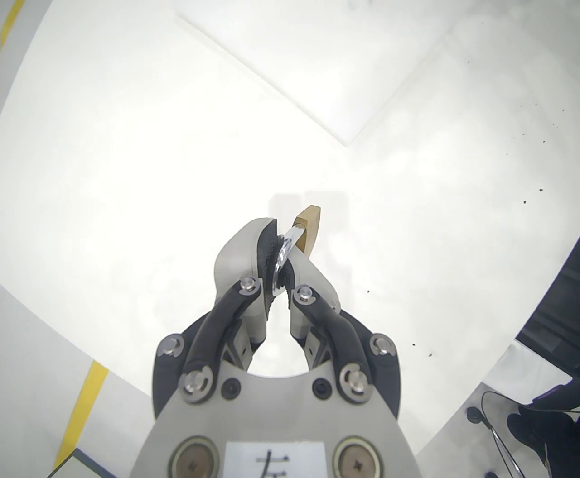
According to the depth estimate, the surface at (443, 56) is 17.0 cm from the camera.
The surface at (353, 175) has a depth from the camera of 18.9 cm.
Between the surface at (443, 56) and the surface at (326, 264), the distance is 20.7 cm.
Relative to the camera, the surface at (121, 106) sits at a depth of 19.1 cm.
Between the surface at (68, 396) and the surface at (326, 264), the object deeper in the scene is the surface at (68, 396).
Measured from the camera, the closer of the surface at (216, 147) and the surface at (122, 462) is the surface at (216, 147).
